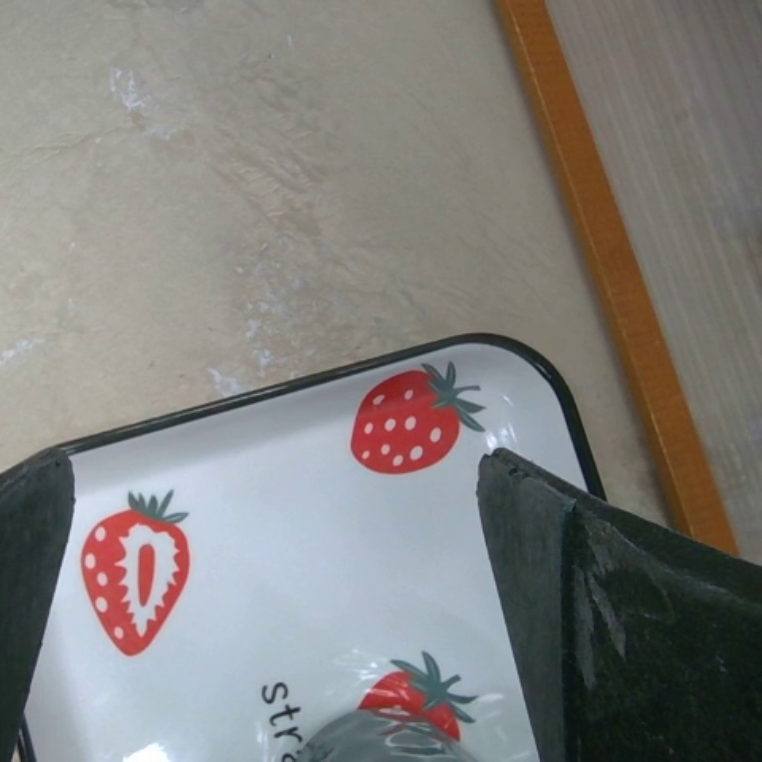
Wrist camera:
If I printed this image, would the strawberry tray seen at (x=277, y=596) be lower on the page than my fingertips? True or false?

true

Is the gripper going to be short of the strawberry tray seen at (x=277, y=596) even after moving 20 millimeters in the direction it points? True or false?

true

